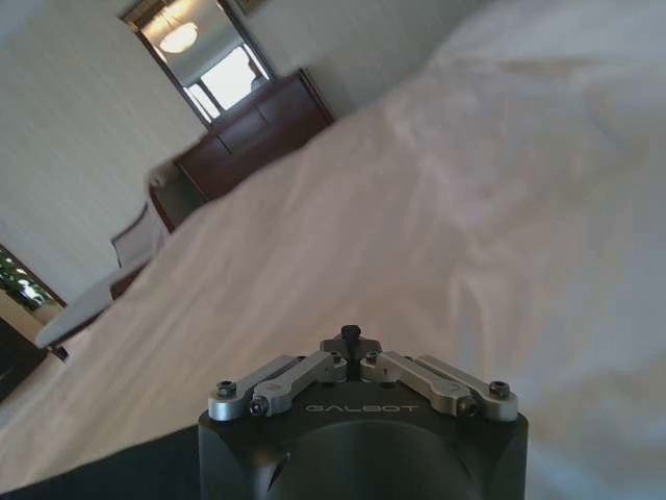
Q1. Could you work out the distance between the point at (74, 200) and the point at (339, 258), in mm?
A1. approximately 3952 millimeters

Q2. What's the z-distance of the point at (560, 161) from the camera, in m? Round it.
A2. approximately 0.40 meters

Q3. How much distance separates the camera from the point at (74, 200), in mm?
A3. approximately 3669 millimeters

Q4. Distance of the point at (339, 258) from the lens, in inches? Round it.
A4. approximately 20 inches

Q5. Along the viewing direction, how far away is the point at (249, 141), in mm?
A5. approximately 2948 millimeters

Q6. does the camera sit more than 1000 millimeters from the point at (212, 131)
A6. yes

